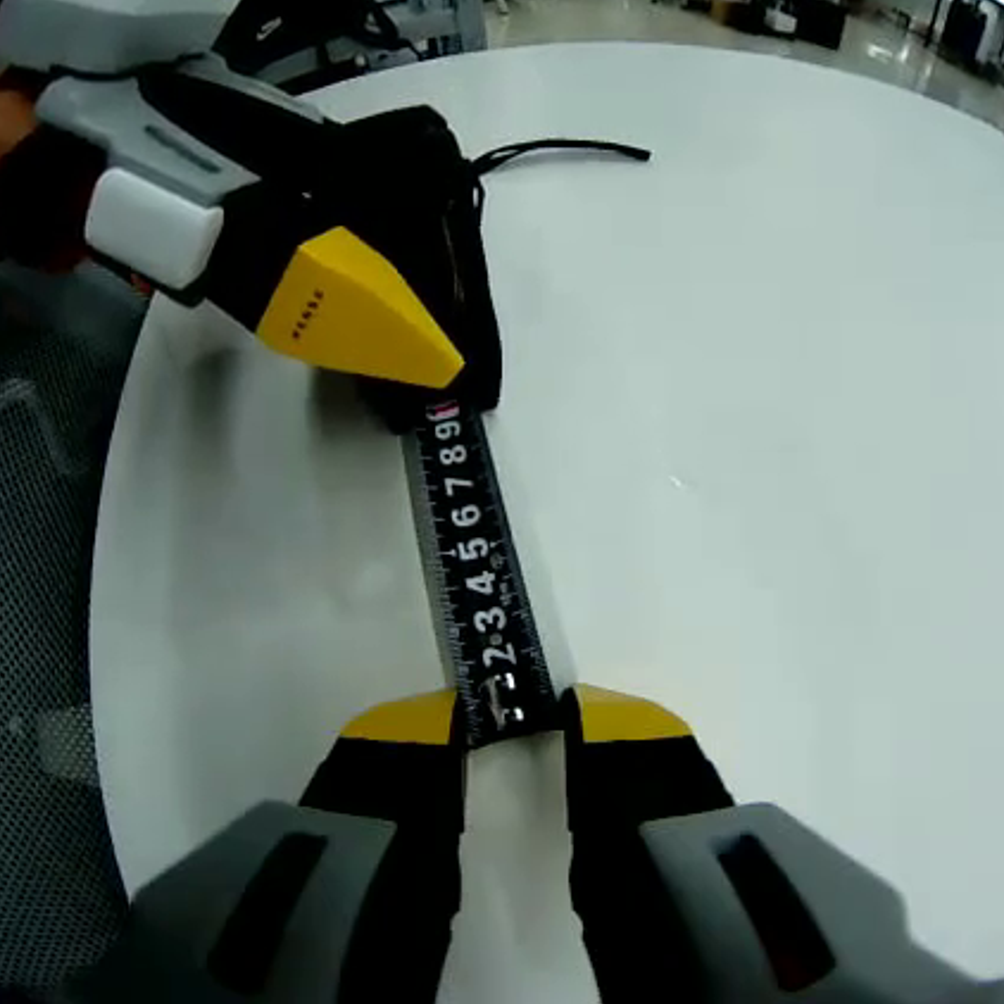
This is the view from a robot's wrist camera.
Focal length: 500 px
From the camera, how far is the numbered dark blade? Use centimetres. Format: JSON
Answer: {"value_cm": 12.3}
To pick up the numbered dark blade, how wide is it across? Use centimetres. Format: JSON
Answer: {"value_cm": 2.3}
